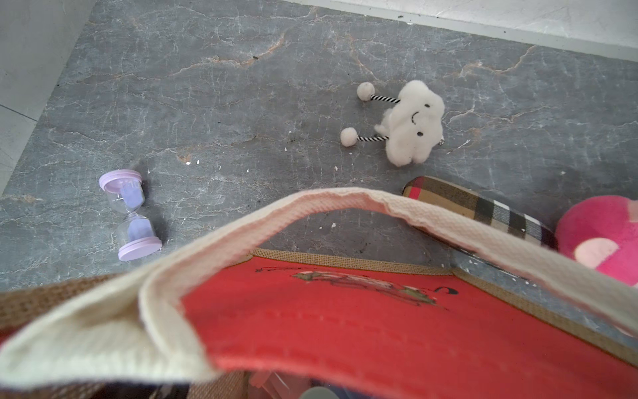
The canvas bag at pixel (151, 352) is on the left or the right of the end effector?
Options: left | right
left
